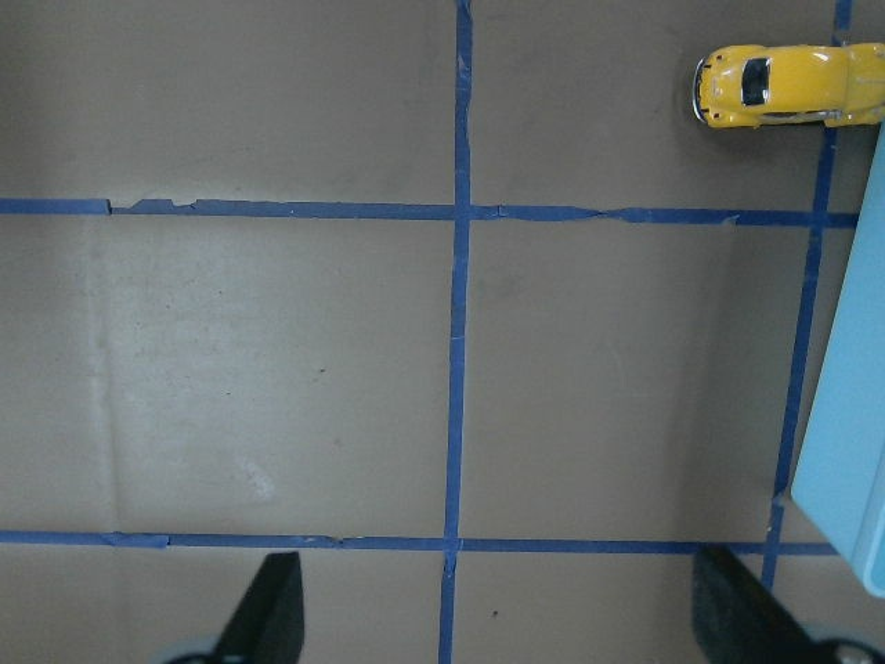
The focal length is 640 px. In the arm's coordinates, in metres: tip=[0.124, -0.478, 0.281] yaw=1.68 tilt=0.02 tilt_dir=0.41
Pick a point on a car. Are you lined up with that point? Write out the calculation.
Car: at (781, 86)
Where the gripper would land: (460, 360)
Error right in the image ≈ 0.188 m
Error up in the image ≈ 0.166 m
Image right, in the arm's axes = (cos(yaw), sin(yaw)) = (cos(1.68), sin(1.68)) = (-0.109, 0.994)
Image up, in the arm's axes = (-sin(yaw), cos(yaw)) = (-0.994, -0.109)
Move = error right × image right + error up × image up = 0.188 × (-0.109, 0.994) + 0.166 × (-0.994, -0.109) = (-0.185, 0.169) m
Target = tip + move = (0.124, -0.478) + (-0.185, 0.169) = (-0.061, -0.309) m
Distance to move = √((-0.185)² + 0.169²) = 0.251 m
Lined up (within 0.02 m)? 0.251 ≥ 0.02, so no
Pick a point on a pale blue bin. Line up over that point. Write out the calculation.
Pale blue bin: at (846, 417)
Where the gripper would land: (460, 360)
Error right in the image ≈ 0.243 m
Error up in the image ≈ -0.034 m
Image right, in the arm's axes = (cos(yaw), sin(yaw)) = (cos(1.68), sin(1.68)) = (-0.109, 0.994)
Image up, in the arm's axes = (-sin(yaw), cos(yaw)) = (-0.994, -0.109)
Move = error right × image right + error up × image up = 0.243 × (-0.109, 0.994) + (-0.034) × (-0.994, -0.109) = (0.007, 0.245) m
Target = tip + move = (0.124, -0.478) + (0.007, 0.245) = (0.131, -0.233) m
Distance to move = √(0.007² + 0.245²) = 0.245 m
Lined up to begin with (within 0.02 m)? 0.245 ≥ 0.02, so no
